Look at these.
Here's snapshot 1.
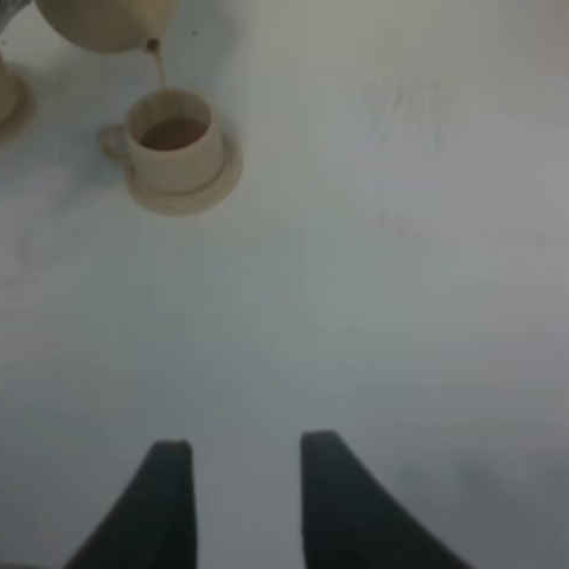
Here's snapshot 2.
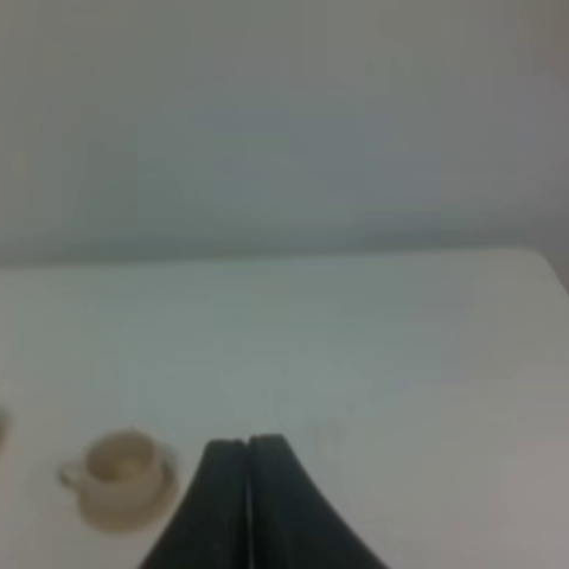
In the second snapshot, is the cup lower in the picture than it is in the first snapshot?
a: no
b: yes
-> b
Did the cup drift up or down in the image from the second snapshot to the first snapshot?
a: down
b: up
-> b
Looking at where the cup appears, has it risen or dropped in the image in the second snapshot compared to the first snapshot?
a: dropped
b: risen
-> a
